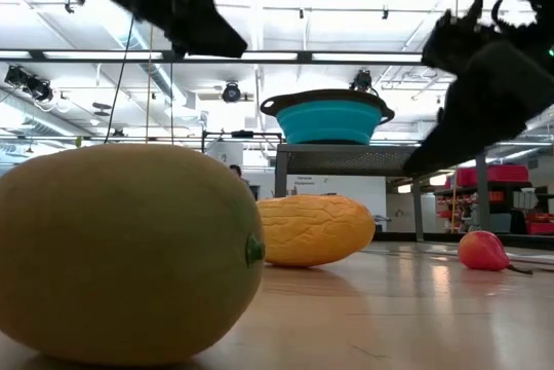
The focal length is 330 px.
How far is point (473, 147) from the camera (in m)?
0.265
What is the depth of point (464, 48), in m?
0.280
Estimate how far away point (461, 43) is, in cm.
27.6
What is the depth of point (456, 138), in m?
0.274
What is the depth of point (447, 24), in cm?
26.9
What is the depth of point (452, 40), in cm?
27.8
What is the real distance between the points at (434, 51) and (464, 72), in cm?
7.3
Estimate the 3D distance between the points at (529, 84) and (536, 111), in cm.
1.7
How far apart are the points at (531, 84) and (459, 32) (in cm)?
8.5
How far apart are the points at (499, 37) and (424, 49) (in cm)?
5.5
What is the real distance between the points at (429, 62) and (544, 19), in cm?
8.7
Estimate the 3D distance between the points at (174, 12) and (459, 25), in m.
0.277
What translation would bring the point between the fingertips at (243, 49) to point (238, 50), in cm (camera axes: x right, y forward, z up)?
-0.8, 1.2, 0.3
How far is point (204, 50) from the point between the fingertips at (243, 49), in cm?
5.5
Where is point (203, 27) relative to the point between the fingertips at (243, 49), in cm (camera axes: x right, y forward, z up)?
-4.7, -4.4, 1.0
